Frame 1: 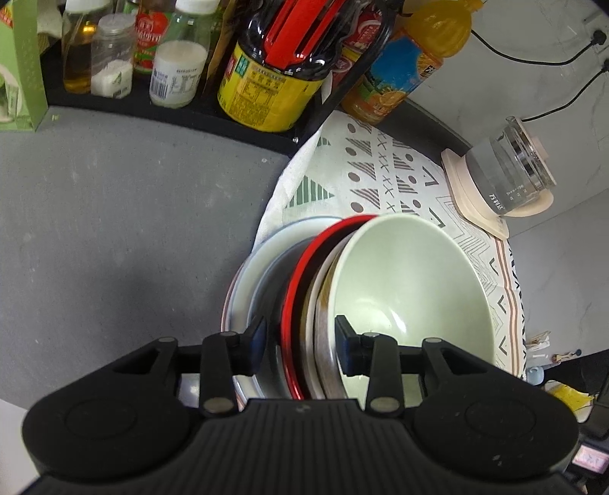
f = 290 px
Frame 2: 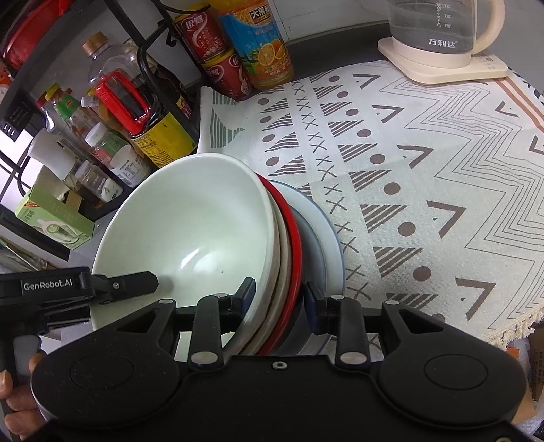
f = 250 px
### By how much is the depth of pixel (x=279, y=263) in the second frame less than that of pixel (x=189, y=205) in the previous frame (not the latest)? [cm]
12.5

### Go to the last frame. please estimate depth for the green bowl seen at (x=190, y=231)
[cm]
18.4

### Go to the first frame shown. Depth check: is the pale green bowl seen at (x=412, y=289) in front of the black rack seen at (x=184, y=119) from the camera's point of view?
yes

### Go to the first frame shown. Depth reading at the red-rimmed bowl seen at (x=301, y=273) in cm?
13.9

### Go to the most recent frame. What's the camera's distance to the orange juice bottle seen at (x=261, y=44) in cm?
30.7

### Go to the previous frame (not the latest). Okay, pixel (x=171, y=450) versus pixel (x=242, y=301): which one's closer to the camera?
pixel (x=171, y=450)

